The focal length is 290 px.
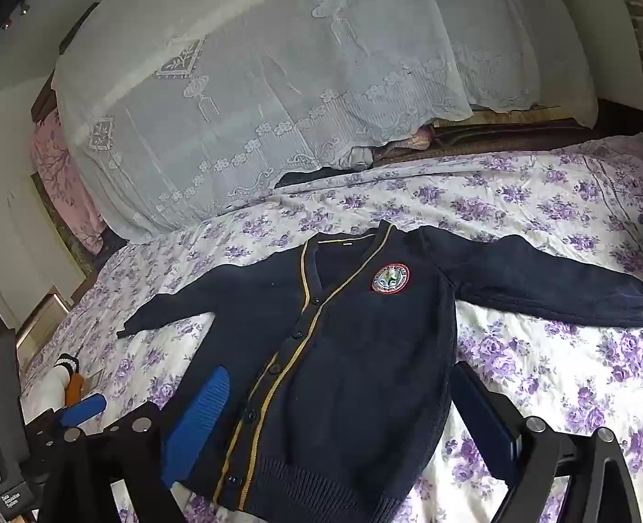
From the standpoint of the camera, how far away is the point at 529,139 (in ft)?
1.827

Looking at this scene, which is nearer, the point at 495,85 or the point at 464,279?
the point at 464,279

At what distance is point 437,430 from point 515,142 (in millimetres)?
729

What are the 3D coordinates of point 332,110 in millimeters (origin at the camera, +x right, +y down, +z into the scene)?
(24, -409, 694)

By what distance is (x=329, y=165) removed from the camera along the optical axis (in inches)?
31.05

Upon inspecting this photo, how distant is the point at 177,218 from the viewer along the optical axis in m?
0.971

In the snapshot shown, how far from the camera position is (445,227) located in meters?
0.427

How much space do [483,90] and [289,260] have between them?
2.040 feet

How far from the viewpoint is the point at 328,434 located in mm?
206

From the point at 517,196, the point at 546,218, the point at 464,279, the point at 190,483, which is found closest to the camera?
the point at 190,483

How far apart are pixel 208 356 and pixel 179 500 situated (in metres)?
0.203

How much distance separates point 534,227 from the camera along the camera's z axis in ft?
1.079

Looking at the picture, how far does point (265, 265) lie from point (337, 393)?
0.315 metres

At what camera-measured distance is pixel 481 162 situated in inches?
17.88

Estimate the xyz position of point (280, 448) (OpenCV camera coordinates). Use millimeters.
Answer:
(-38, 157, 204)

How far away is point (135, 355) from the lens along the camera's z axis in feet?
1.325

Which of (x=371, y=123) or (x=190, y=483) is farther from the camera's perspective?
(x=371, y=123)
